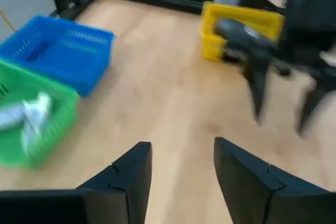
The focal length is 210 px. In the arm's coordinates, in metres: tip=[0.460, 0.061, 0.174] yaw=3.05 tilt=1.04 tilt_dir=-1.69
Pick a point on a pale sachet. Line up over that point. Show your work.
Pale sachet: pixel (16, 115)
Going straight down, the gripper lands at: (163, 219)
Gap right in the picture ~ -0.204 m
Gap up in the picture ~ 0.121 m
Picture right, in the arm's axes = (cos(yaw), sin(yaw)) = (cos(3.05), sin(3.05)) = (-0.996, 0.091)
Picture up, in the arm's axes = (-sin(yaw), cos(yaw)) = (-0.091, -0.996)
Move = gap right * picture right + gap up * picture up = -0.204 * (-0.996, 0.091) + 0.121 * (-0.091, -0.996) = (0.192, -0.139) m
New position = tip + move = (0.460, 0.061) + (0.192, -0.139) = (0.652, -0.078) m
Distance to move = sqrt(0.192**2 + (-0.139)**2) = 0.237 m
Lined up before the move (within 0.02 m)? 0.237 >= 0.02, so no
